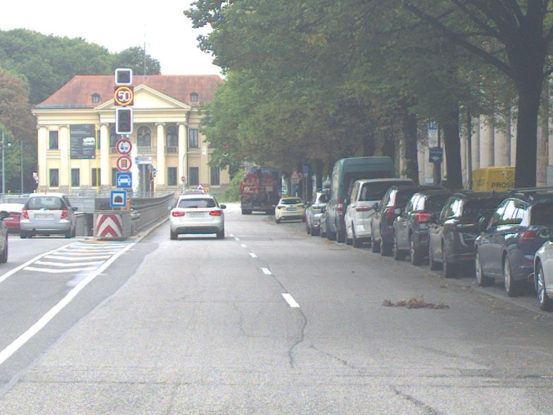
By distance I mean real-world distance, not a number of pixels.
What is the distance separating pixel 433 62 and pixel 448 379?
1386 inches

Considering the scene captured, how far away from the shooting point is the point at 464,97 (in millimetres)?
51161

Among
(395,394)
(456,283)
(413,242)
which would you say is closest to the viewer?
(395,394)

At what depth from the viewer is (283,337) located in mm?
19432

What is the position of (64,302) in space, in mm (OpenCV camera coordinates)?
(-2701, 1200, 24150)

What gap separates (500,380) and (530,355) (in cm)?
210

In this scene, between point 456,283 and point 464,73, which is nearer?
point 456,283

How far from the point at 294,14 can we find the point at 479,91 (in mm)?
20096

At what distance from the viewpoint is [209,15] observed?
135ft

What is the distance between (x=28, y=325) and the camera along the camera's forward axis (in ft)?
66.4

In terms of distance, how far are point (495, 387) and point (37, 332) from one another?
6.20 m

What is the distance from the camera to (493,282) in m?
29.8

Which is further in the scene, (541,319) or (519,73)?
(519,73)

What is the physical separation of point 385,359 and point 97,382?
327 centimetres

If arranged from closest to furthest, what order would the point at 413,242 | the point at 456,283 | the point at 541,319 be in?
the point at 541,319
the point at 456,283
the point at 413,242

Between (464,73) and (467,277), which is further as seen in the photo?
(464,73)

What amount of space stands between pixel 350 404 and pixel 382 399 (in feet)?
1.29

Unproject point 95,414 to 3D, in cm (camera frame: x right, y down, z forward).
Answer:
(-120, 136, 1256)

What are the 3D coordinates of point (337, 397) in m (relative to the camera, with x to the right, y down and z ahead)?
(0.45, 1.38, 13.89)

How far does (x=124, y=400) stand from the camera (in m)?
13.4

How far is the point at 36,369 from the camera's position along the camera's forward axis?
607 inches

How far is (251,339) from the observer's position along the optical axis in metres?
19.0

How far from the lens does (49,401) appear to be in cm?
1318
